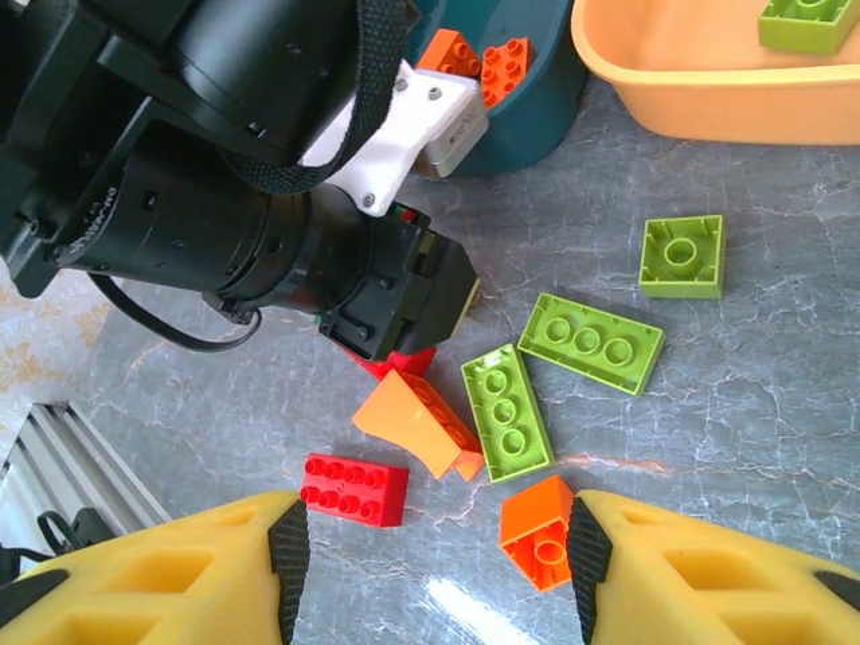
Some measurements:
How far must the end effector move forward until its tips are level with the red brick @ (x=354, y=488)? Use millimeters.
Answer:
About 154 millimeters.
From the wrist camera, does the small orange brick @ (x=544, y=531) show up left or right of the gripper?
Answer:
My answer: right.
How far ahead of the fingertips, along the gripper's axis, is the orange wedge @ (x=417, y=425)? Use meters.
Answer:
0.147 meters forward.
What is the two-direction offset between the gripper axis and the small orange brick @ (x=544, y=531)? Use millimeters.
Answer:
It's 46 millimeters to the right and 107 millimeters down in the gripper's frame.
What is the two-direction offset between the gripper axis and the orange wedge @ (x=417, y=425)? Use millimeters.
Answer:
To center the orange wedge @ (x=417, y=425) on the tool axis, the gripper moves 10 millimeters to the left and 93 millimeters down.
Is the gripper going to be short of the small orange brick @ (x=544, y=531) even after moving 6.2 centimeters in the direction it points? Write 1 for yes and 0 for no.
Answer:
1
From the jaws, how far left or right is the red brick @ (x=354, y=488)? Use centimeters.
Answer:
About 4.6 centimeters to the left.
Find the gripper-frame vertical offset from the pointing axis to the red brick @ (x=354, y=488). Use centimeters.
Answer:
In the gripper frame, the vertical correction needed to align with the red brick @ (x=354, y=488) is 14.2 centimeters down.
